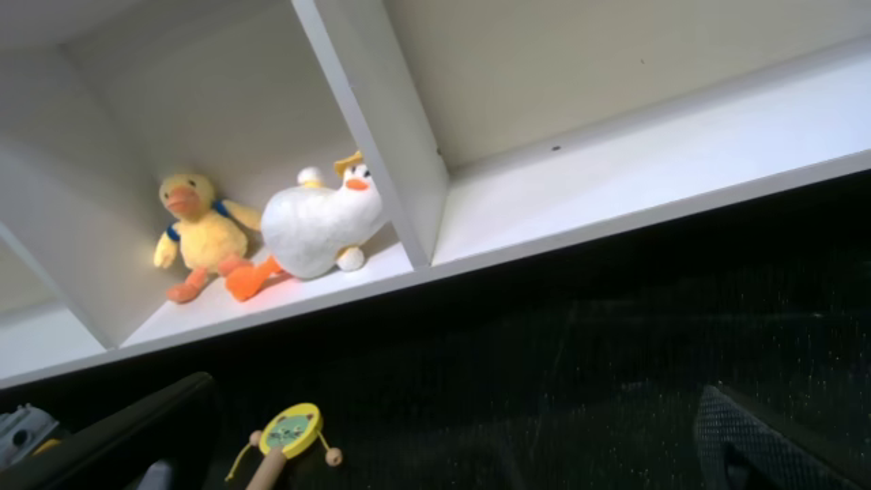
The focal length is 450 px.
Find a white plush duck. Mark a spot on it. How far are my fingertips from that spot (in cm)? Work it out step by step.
Where the fingertips would meet: pixel (434, 386), depth ~ 9.9 cm
White plush duck: pixel (321, 219), depth ~ 34.2 cm
Ahead = object depth - fingertip depth = 34.2 - 9.9 = 24.3 cm
Right of the fingertips ~ -8.6 cm
Down from the fingertips ~ -5.3 cm
Total distance = sqrt(ahead**2 + right**2 + down**2) = sqrt(24.3**2 + (-8.6)**2 + (-5.3)**2) = 26.3 cm
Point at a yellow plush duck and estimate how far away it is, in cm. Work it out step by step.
Position in the image: (207, 233)
Edge pixels: (203, 287), (211, 184)
Apparent span = sqrt((211 - 203)**2 + (287 - 184)**2) = 103 px
Physical span ~ 10.7 cm
Distance from the camera = focal length * physical span / apparent span = 450 * 10.7 / 103 = 46.7 cm
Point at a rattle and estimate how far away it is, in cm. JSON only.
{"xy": [291, 433], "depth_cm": 34.0}
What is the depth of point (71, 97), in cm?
41.9
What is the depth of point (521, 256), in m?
0.308
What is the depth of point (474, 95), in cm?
44.8
